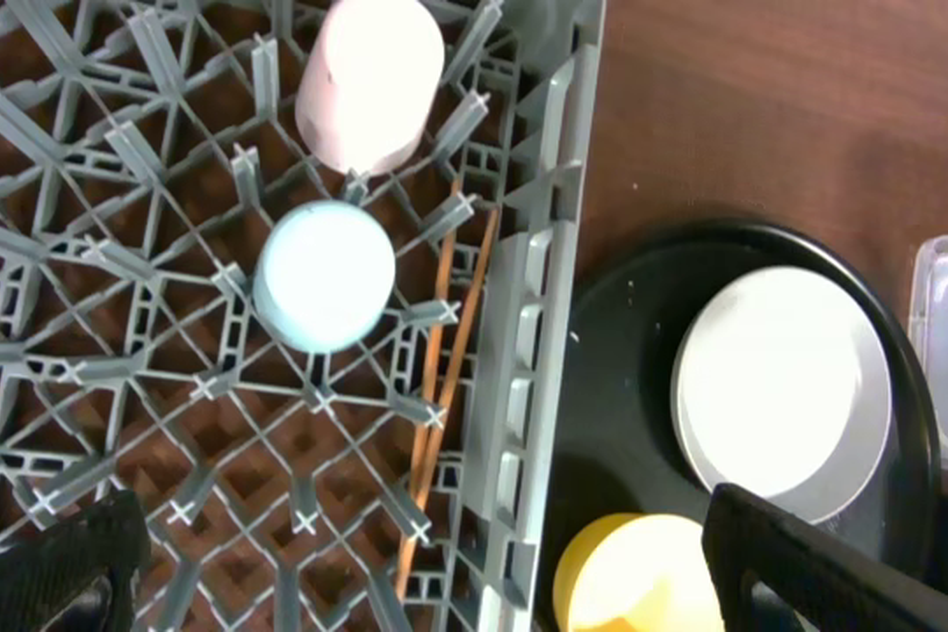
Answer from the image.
Q1. how much further forward from the fingertips to the blue cup
[inches] Number only.
A1. 6.2

Q2. Does the end effector need a leftward or rightward shift to align with the blue cup?
A2. left

